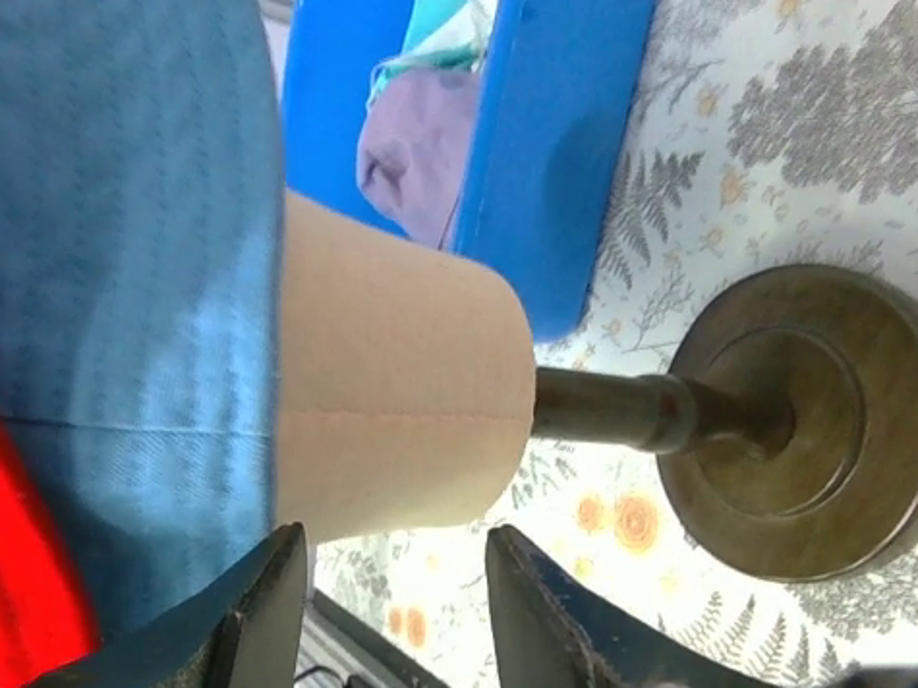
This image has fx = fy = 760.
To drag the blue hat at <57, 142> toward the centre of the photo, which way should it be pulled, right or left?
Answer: Right
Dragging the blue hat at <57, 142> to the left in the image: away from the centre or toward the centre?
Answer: Away from the centre
